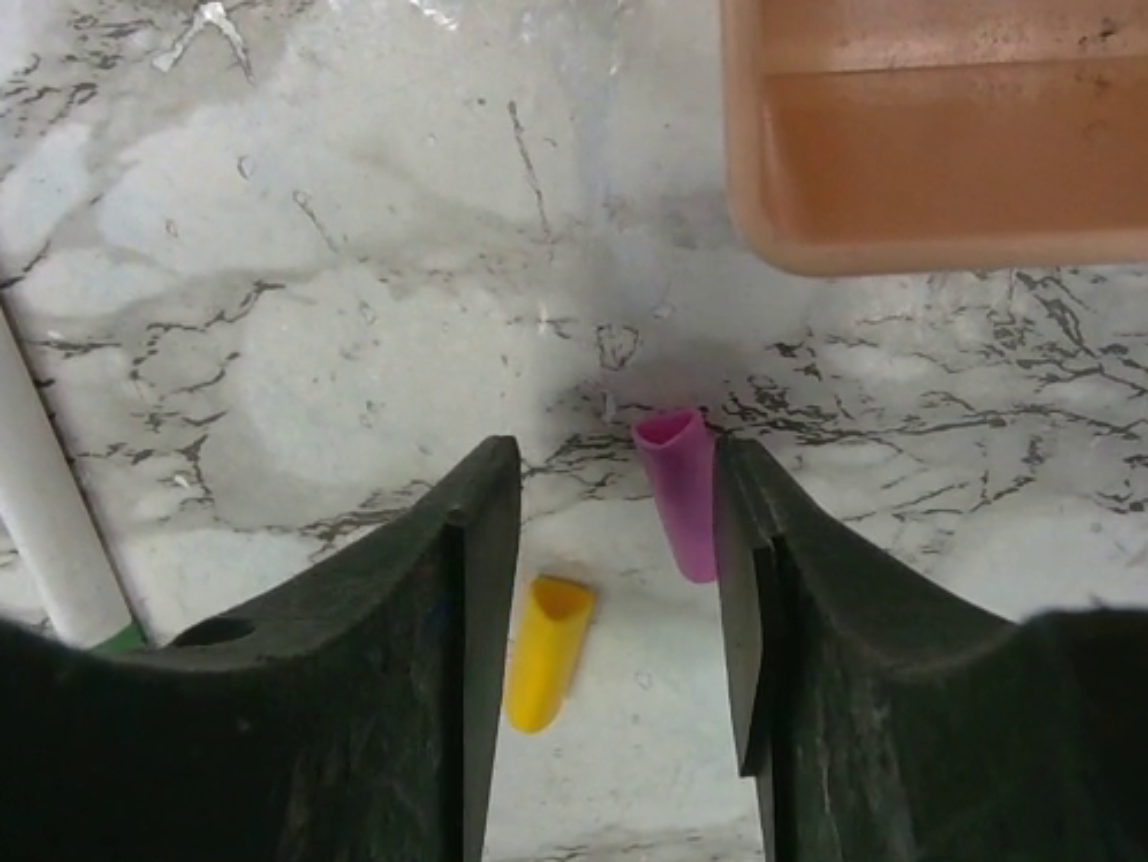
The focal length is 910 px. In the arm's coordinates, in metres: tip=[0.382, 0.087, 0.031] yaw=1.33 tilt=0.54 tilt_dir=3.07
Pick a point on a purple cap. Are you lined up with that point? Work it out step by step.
Purple cap: pixel (681, 489)
Going straight down, the gripper lands at: (627, 416)
Error right in the image ≈ 0.010 m
Error up in the image ≈ -0.014 m
Image right, in the arm's axes = (cos(yaw), sin(yaw)) = (cos(1.33), sin(1.33)) = (0.238, 0.971)
Image up, in the arm's axes = (-sin(yaw), cos(yaw)) = (-0.971, 0.238)
Move = error right * image right + error up * image up = 0.010 * (0.238, 0.971) + (-0.014) * (-0.971, 0.238) = (0.016, 0.006) m
Goal = tip + move = (0.382, 0.087) + (0.016, 0.006) = (0.398, 0.093) m
Distance to move = sqrt(0.016^2 + 0.006^2) = 0.017 m
Lined up (within 0.02 m)? 0.017 < 0.02, so yes
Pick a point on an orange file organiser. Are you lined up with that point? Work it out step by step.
Orange file organiser: pixel (1047, 17)
Going straight down, the gripper lands at: (627, 416)
Error right in the image ≈ 0.063 m
Error up in the image ≈ 0.068 m
Image right, in the arm's axes = (cos(yaw), sin(yaw)) = (cos(1.33), sin(1.33)) = (0.238, 0.971)
Image up, in the arm's axes = (-sin(yaw), cos(yaw)) = (-0.971, 0.238)
Move = error right * image right + error up * image up = 0.063 * (0.238, 0.971) + 0.068 * (-0.971, 0.238) = (-0.051, 0.077) m
Goal = tip + move = (0.382, 0.087) + (-0.051, 0.077) = (0.331, 0.164) m
Distance to move = sqrt((-0.051)^2 + 0.077^2) = 0.092 m
Lined up (within 0.02 m)? 0.092 >= 0.02, so no
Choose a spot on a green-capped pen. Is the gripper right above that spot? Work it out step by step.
Green-capped pen: pixel (8, 452)
Going straight down, the gripper lands at: (627, 416)
Error right in the image ≈ -0.113 m
Error up in the image ≈ -0.007 m
Image right, in the arm's axes = (cos(yaw), sin(yaw)) = (cos(1.33), sin(1.33)) = (0.238, 0.971)
Image up, in the arm's axes = (-sin(yaw), cos(yaw)) = (-0.971, 0.238)
Move = error right * image right + error up * image up = -0.113 * (0.238, 0.971) + (-0.007) * (-0.971, 0.238) = (-0.020, -0.111) m
Goal = tip + move = (0.382, 0.087) + (-0.020, -0.111) = (0.362, -0.024) m
Distance to move = sqrt((-0.020)^2 + (-0.111)^2) = 0.113 m
Lined up (within 0.02 m)? 0.113 >= 0.02, so no
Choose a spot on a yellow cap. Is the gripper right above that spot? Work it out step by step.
Yellow cap: pixel (545, 653)
Going straight down, the gripper lands at: (627, 416)
Error right in the image ≈ -0.015 m
Error up in the image ≈ -0.047 m
Image right, in the arm's axes = (cos(yaw), sin(yaw)) = (cos(1.33), sin(1.33)) = (0.238, 0.971)
Image up, in the arm's axes = (-sin(yaw), cos(yaw)) = (-0.971, 0.238)
Move = error right * image right + error up * image up = -0.015 * (0.238, 0.971) + (-0.047) * (-0.971, 0.238) = (0.042, -0.026) m
Goal = tip + move = (0.382, 0.087) + (0.042, -0.026) = (0.424, 0.061) m
Distance to move = sqrt(0.042^2 + (-0.026)^2) = 0.049 m
Lined up (within 0.02 m)? 0.049 >= 0.02, so no
